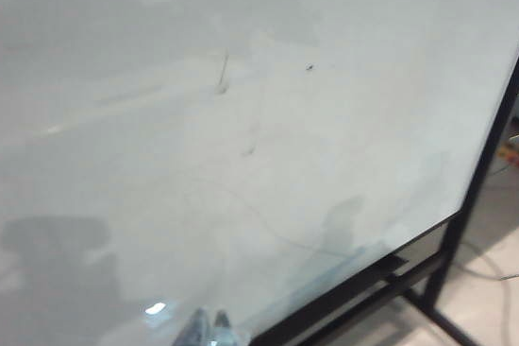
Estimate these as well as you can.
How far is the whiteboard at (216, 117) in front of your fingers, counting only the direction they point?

35.1 cm

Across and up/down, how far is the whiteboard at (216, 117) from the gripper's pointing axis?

left 3.2 cm, then down 10.7 cm

